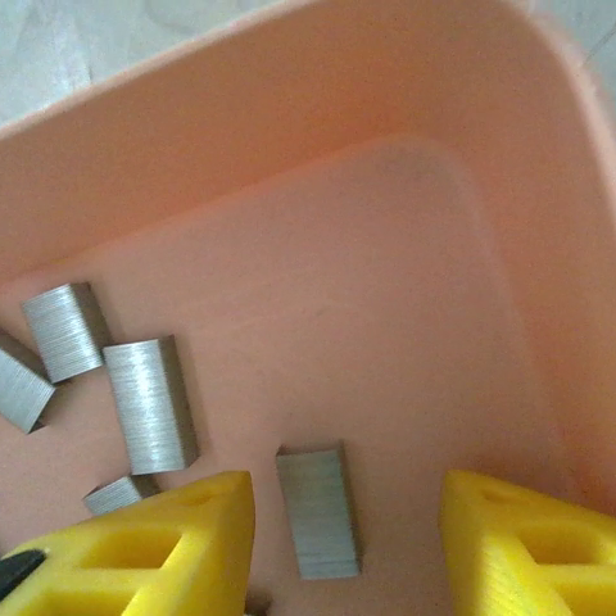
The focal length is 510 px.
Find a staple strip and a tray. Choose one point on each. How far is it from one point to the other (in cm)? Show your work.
Staple strip: at (317, 511), depth ≈ 9.9 cm
Tray: at (317, 128), depth ≈ 8.3 cm
Gap in the image plane ≈ 6.9 cm
Depth gap = 9.9 - 8.3 = 1.6 cm
Straight-line distance = √(gap in the image plane² + depth gap²) = √(6.9² + 1.6²) = 7.1 cm
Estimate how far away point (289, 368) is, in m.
0.099
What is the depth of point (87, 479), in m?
0.108
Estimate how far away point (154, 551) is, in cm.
7.1
